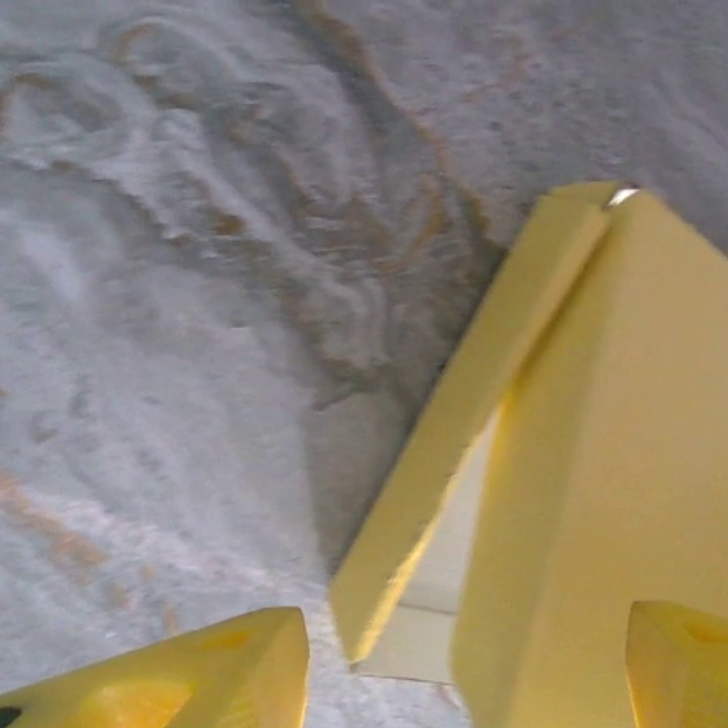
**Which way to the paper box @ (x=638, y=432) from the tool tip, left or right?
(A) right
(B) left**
(A)

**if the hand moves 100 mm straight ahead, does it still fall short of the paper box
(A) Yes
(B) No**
(B)

